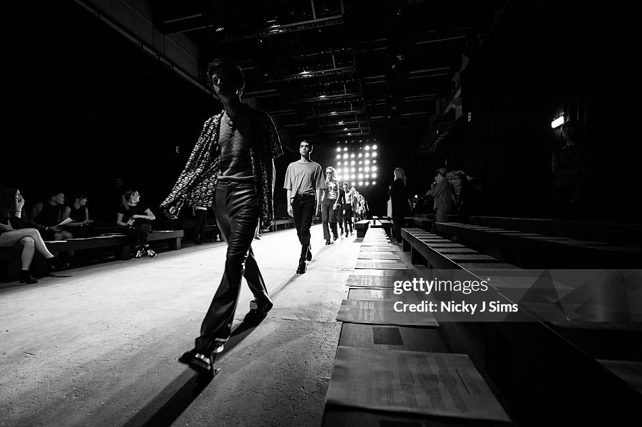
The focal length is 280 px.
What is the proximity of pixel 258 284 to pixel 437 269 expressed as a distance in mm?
1444

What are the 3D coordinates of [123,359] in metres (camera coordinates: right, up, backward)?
(-1.04, -0.77, -1.43)

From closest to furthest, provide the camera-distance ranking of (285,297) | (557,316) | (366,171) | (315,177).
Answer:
1. (557,316)
2. (285,297)
3. (315,177)
4. (366,171)

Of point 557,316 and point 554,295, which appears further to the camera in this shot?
point 554,295

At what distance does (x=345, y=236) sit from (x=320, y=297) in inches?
264

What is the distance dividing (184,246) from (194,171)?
5989 mm

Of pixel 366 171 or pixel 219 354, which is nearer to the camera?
pixel 219 354

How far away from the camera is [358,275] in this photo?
2.89 m

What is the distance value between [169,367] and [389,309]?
1.35m

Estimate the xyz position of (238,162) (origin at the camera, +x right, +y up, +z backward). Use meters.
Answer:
(-0.49, 0.30, -1.64)

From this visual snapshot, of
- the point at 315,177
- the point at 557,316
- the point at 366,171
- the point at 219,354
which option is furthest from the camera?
the point at 366,171

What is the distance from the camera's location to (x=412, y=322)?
5.53ft

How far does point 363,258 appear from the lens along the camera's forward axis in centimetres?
356

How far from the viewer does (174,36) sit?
8013 mm

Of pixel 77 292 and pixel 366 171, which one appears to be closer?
pixel 77 292

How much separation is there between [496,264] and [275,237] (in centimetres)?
827

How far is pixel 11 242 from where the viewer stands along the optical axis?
320 centimetres

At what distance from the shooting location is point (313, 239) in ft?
27.7

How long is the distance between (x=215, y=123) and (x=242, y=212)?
61 centimetres

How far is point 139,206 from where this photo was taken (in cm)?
525

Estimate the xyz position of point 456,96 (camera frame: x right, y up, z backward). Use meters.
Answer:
(4.64, 4.03, -9.76)

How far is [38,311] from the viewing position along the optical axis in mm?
2164

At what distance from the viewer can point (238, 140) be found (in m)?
1.65
